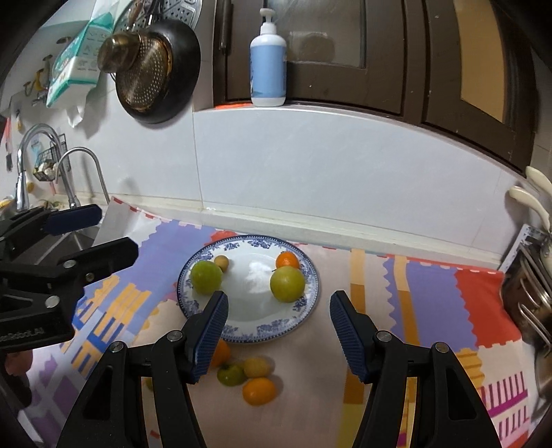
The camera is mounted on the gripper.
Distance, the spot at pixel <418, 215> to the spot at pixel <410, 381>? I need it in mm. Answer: approximately 276 mm
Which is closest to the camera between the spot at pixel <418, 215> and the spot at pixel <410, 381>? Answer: the spot at pixel <410, 381>
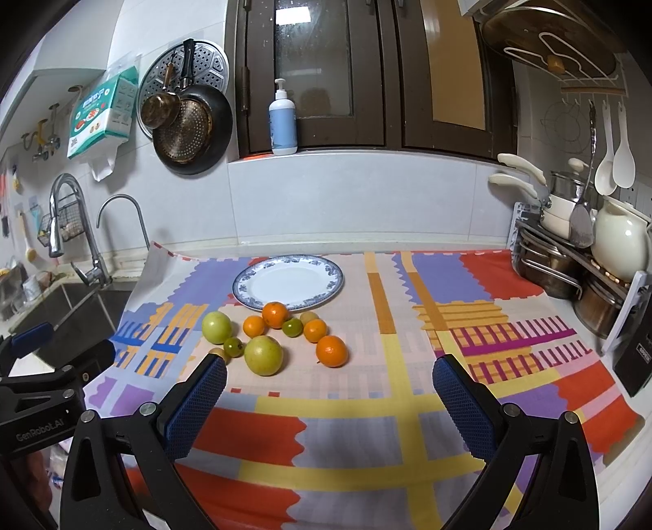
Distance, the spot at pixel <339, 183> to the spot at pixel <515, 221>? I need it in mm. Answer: approximately 459 mm
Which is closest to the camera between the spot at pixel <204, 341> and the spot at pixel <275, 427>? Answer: the spot at pixel <275, 427>
